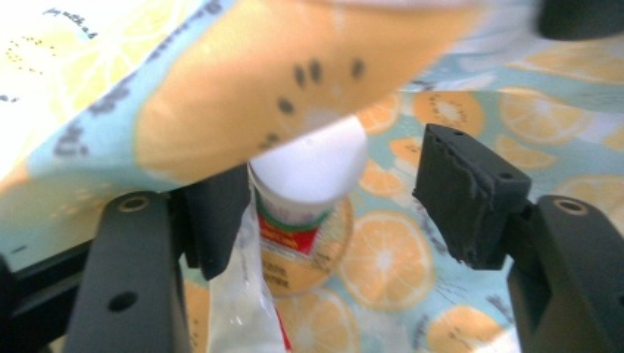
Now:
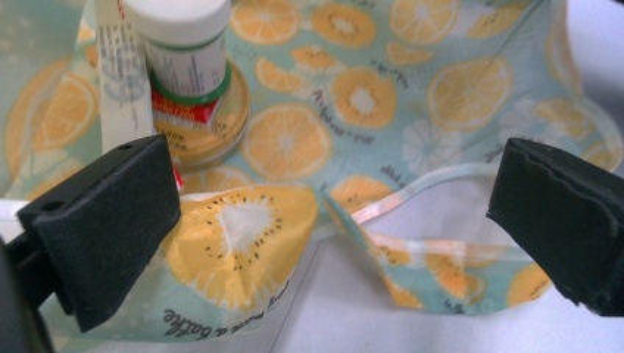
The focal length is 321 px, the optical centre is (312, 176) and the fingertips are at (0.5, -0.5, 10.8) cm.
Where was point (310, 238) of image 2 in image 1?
out of view
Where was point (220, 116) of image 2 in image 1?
[323, 246]
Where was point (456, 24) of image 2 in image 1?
[588, 127]
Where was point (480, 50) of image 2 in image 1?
[620, 166]
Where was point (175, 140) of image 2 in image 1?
[276, 274]
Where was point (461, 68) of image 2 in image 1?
[593, 183]
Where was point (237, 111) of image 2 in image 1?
[341, 238]
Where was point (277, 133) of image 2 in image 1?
[375, 248]
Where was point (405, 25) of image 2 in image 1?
[519, 116]
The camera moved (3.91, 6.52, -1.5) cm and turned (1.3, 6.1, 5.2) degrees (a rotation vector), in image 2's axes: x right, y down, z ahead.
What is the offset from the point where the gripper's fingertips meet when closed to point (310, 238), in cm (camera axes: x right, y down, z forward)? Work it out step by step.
Same point in image 1: out of view, so can't triangulate
Depth ≈ 16.6 cm
Right of the camera = (x - centre x) · depth / focal length = (310 - 312) · 16.6 / 321 = -0.1 cm
Down from the camera = (y - centre y) · depth / focal length = (238 - 176) · 16.6 / 321 = 3.2 cm
From the fingertips = (right, down, depth) - fingertips = (-0.1, 3.2, 16.6) - (0.5, -0.5, 10.8) = (-0.6, 3.7, 5.8) cm
Between the fingers? no
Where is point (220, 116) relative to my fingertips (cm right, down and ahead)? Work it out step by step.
Same point in image 1: (323, 246)
Lens distortion: small
Corrected for the turn = (323, 246) rotated by (-1.3, -6.1, -5.2) degrees = (295, 254)
Shift in y = 254 - 116 = 138 px
Pixels from centre = 254 - 176 = 78 px
Depth = (focal length · move down - pixels from centre · move ahead) / shift = (321 · 6.52 - 78 · (-1.5)) / 138 = (2092.92 - (-117)) / 138 = 2209.92 / 138 = 16.0 cm
Right of the camera = (x - centre x) · depth / focal length = (220 - 312) · 16.0 / 321 = -4.6 cm
Down from the camera = (y - centre y) · depth / focal length = (116 - 176) · 16.0 / 321 = -3.0 cm
From the fingertips = (right, down, depth) - fingertips = (-4.6, -3.0, 16.0) - (0.5, -0.5, 10.8) = (-5.1, -2.5, 5.2) cm
Between the fingers? no
